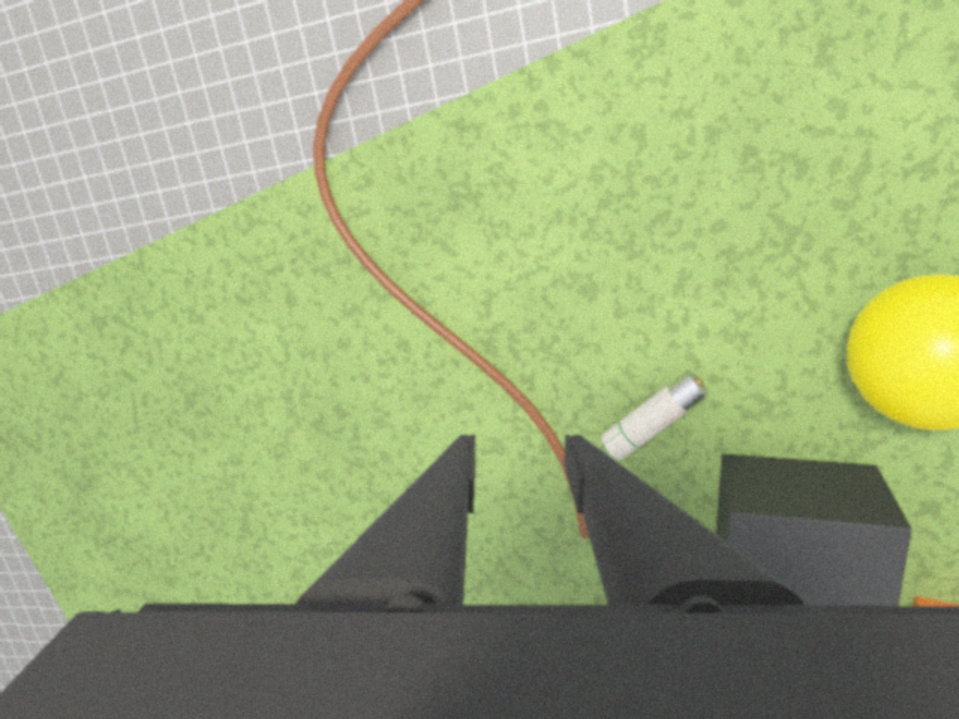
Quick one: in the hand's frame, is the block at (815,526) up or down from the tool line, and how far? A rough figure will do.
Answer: Just 0.07 m down.
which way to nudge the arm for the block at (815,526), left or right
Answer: Right, no doubt.
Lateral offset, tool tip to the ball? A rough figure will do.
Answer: 0.14 m right, approximately.
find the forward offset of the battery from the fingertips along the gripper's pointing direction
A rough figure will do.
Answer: Close to 0.14 m.
